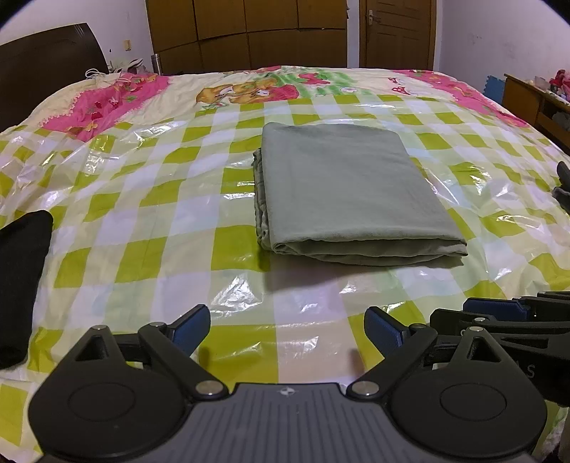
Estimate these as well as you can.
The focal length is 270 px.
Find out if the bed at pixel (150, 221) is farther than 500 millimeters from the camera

No

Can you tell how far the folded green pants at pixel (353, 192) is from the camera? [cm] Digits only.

25.4

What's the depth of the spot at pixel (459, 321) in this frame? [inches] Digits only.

5.0

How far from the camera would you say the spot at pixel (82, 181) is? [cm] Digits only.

39.5

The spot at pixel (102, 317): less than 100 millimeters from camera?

No

